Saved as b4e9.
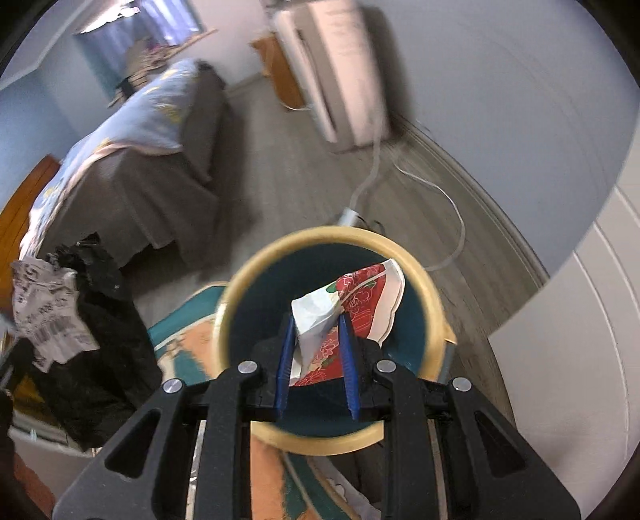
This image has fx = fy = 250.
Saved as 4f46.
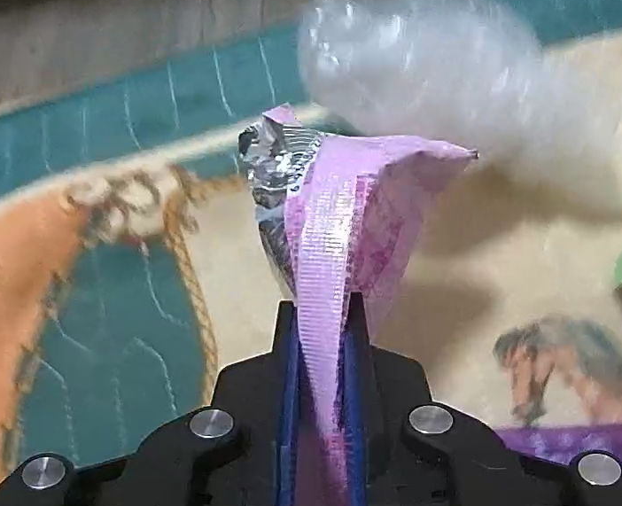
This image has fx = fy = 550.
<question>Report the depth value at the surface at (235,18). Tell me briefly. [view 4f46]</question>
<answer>0.548 meters or so.</answer>
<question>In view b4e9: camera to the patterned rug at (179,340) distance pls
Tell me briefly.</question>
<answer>I'd estimate 0.317 meters.</answer>
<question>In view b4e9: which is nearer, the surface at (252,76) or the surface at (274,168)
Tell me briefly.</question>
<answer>The surface at (274,168) is closest.</answer>
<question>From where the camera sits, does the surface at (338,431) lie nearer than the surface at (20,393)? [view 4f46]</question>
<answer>Yes.</answer>
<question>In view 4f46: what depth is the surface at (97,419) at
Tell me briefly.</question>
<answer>Depth: 0.166 meters.</answer>
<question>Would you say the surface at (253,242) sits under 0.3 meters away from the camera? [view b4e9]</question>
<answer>No.</answer>
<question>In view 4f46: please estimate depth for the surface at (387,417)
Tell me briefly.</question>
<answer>About 0.083 meters from the camera.</answer>
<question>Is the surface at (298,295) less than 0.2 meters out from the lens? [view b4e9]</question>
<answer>No.</answer>
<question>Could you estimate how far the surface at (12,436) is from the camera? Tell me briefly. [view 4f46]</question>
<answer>It's roughly 0.162 meters from the lens.</answer>
